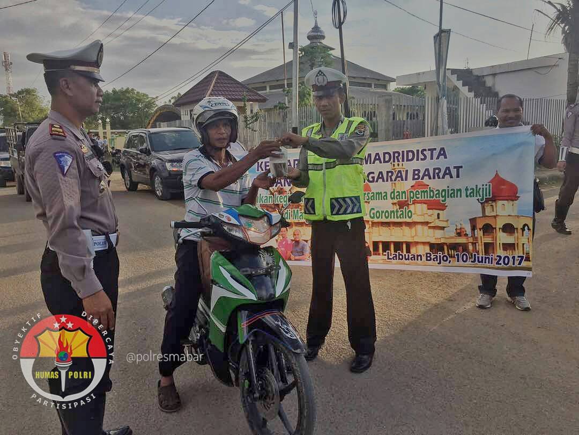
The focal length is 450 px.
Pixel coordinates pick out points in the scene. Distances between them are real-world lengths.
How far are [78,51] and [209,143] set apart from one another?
0.94 meters

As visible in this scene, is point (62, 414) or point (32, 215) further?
point (32, 215)

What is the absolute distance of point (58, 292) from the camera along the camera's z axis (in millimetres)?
2094

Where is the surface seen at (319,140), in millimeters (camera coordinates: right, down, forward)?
(183, -470, 2791)

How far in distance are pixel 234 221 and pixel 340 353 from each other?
1618 mm

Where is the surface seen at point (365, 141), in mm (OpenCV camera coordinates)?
(507, -503, 3008)

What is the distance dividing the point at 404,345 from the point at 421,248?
132 cm

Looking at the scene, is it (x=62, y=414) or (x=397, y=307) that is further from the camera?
(x=397, y=307)

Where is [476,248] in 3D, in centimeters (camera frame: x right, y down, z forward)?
(178, 30, 431)

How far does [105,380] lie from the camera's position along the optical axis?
229 centimetres

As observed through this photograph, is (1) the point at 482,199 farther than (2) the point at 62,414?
Yes

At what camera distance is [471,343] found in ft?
11.3

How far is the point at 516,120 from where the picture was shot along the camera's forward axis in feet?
13.6

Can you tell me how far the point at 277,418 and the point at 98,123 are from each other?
2900cm

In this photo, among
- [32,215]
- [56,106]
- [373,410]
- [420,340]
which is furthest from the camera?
[32,215]

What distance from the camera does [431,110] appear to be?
12.8 metres

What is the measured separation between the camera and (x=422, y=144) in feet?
14.8

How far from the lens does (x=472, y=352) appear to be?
3.33m

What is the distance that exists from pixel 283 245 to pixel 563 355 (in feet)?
9.29

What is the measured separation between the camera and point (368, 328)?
3268mm

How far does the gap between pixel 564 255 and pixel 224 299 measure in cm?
483

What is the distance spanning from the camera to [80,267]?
1.92 m

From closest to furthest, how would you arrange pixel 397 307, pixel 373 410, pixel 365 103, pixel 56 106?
pixel 56 106, pixel 373 410, pixel 397 307, pixel 365 103
